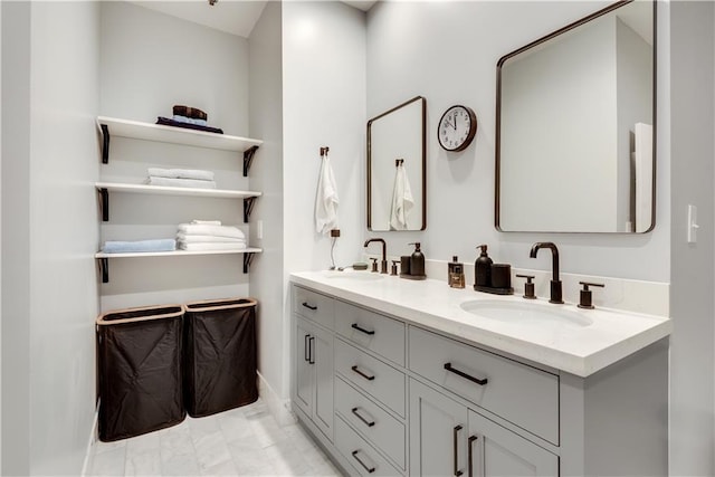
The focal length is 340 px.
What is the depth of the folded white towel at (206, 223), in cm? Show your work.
Endpoints: (191, 221), (221, 223)
True span ≈ 21.6 cm
Span in pixels = √((221 − 191)² + (223 − 221)²) = 30 px
Distance from the camera = focal length × true span / span in pixels = 340 × 21.6 / 30 = 244.8 cm
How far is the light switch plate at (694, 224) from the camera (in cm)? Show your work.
Endpoints: (694, 205), (693, 243)
True span ≈ 13.1 cm
Span in pixels = √((694 − 693)² + (243 − 205)²) = 38 px
Distance from the camera = focal length × true span / span in pixels = 340 × 13.1 / 38 = 117.2 cm
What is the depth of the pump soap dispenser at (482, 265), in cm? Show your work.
Endpoints: (485, 244), (481, 290)
True span ≈ 20.9 cm
Span in pixels = √((485 − 481)² + (290 − 244)²) = 46 px
Distance from the camera = focal length × true span / span in pixels = 340 × 20.9 / 46 = 154.5 cm
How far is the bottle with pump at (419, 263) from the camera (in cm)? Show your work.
Endpoints: (417, 241), (419, 279)
True span ≈ 21.3 cm
Span in pixels = √((419 − 417)² + (279 − 241)²) = 38 px
Distance from the camera = focal length × true span / span in pixels = 340 × 21.3 / 38 = 190.6 cm
